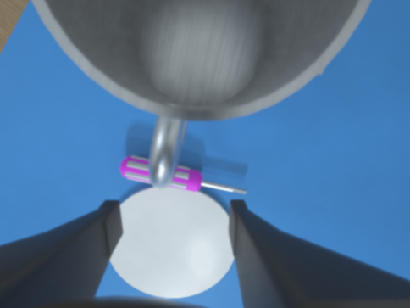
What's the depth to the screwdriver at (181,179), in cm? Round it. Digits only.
14
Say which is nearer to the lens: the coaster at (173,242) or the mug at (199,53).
mug
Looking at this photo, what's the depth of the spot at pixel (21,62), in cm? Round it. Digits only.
13
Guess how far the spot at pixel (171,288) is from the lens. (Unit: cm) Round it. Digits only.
17
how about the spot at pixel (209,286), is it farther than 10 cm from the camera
yes
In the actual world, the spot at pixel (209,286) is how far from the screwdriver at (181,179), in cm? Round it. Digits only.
10
